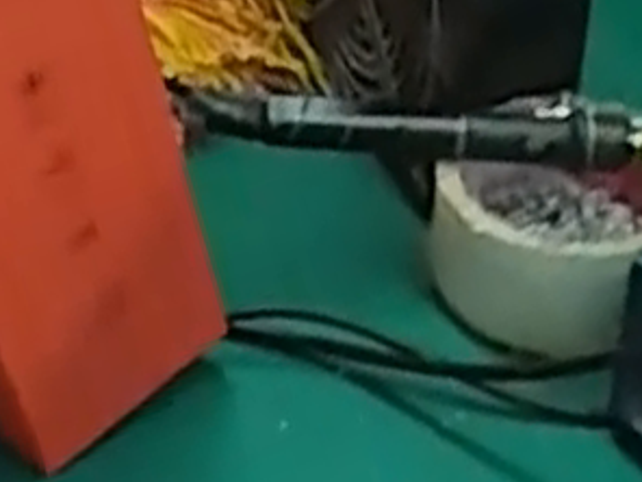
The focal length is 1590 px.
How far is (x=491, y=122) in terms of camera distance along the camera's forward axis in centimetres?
53.2

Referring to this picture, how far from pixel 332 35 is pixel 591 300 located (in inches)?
7.68

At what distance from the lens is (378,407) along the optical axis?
500mm

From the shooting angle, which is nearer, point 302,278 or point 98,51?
point 98,51

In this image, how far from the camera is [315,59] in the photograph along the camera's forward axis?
657 millimetres

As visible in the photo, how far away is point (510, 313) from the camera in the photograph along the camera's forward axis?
524 mm

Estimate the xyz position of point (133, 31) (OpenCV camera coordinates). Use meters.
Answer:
(-0.048, -0.053, 0.405)

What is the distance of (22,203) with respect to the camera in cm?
41.9

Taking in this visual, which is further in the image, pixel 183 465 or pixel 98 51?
pixel 183 465

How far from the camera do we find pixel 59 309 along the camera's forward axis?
451 millimetres

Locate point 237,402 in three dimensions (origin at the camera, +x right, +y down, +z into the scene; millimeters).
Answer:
(-27, 51, 509)

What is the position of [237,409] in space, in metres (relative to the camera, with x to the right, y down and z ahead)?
(-0.026, 0.053, 0.508)

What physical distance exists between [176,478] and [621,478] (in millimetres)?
137

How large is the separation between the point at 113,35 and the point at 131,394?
0.130 m

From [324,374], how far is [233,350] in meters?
0.032

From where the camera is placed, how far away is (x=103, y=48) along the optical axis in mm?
403

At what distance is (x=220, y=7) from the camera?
66.3 centimetres

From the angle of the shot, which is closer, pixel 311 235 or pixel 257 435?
pixel 257 435

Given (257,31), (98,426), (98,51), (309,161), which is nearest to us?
(98,51)

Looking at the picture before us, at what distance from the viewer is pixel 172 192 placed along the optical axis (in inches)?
17.86

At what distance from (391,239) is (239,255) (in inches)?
2.28

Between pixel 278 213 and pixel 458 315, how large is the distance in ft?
0.267

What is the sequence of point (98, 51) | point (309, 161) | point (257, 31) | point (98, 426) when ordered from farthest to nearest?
point (257, 31) > point (309, 161) > point (98, 426) > point (98, 51)
